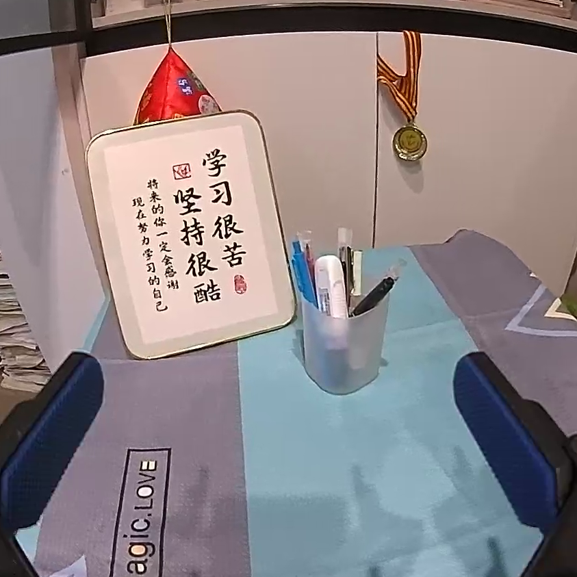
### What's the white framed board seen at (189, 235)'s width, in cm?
19.2cm.

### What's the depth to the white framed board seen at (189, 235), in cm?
42.9cm.

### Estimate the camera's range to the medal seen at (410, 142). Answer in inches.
28.2in.

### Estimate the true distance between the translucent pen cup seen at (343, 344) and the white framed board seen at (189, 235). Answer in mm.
195mm.

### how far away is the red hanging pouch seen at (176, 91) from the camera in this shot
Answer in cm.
59.4cm.

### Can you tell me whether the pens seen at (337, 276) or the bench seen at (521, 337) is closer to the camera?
The pens.

